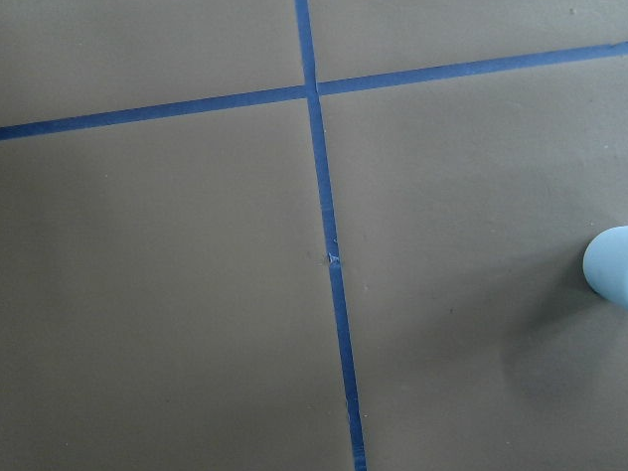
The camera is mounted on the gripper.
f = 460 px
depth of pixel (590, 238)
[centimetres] 36.2
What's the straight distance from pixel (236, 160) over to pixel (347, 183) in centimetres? 8.8
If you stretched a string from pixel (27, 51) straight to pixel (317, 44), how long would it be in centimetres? 22.5
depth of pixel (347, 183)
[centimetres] 36.1
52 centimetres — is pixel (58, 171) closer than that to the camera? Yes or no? Yes.
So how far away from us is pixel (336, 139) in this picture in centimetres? 35.9
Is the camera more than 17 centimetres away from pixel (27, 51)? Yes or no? Yes.
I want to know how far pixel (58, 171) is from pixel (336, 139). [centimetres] 22.0
